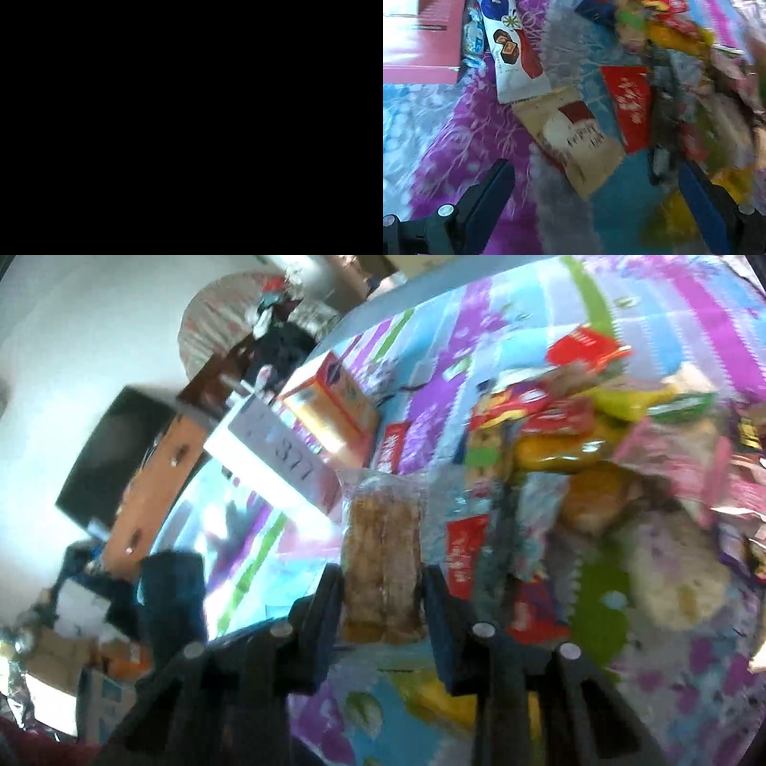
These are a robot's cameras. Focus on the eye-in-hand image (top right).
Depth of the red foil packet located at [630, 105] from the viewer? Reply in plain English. Close to 0.203 metres.
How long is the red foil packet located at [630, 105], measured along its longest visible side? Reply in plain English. Around 0.079 metres long.
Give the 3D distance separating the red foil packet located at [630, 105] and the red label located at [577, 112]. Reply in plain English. It comes to 0.051 metres.
